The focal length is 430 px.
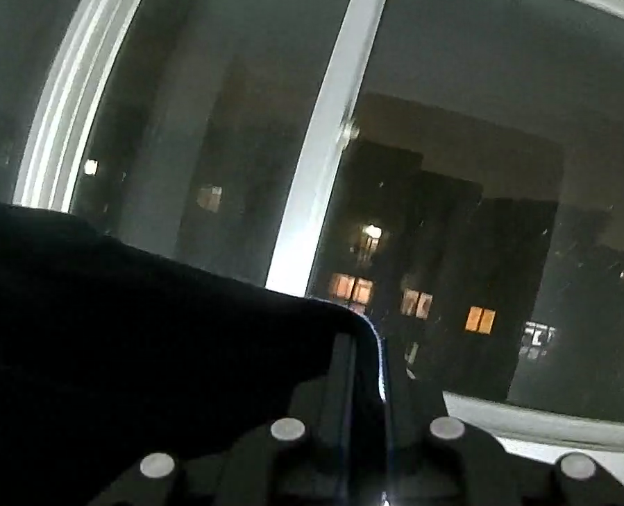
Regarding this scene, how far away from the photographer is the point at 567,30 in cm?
77.4

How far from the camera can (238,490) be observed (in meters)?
0.067

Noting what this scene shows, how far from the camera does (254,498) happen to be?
0.212 feet

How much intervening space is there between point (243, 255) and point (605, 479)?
2.939ft

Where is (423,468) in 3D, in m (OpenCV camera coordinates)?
(0.021, 0.042, 0.074)

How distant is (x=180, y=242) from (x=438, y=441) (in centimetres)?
95.4

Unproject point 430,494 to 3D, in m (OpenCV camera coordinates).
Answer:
(0.020, 0.044, 0.066)

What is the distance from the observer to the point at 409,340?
851 mm

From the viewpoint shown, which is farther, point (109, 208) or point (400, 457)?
point (109, 208)

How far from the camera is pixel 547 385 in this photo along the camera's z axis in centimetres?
78.6

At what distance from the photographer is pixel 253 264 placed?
923 mm

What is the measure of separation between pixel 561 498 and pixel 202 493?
6.7 centimetres

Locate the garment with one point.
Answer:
(53, 325)

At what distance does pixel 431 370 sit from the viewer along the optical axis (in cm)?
83.9

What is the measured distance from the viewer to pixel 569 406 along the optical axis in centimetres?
77.2

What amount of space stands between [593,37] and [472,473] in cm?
108.9
